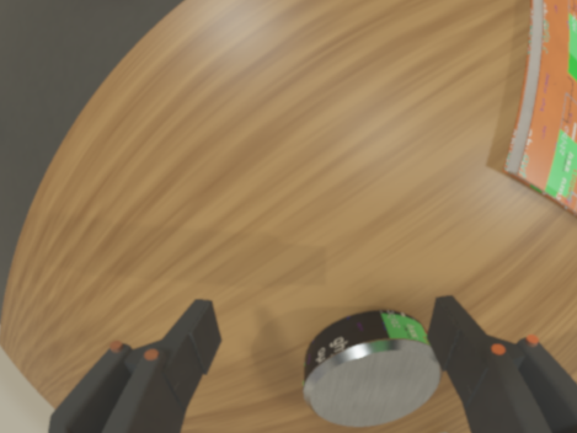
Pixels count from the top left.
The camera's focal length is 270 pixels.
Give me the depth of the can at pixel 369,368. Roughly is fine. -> About 5 inches from the camera.
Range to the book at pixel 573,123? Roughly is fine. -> The camera is 3 inches from the book at pixel 573,123.
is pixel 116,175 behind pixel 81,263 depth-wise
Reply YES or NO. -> NO
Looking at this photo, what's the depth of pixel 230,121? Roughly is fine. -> Maybe 5 inches.
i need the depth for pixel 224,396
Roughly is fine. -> Approximately 7 inches.
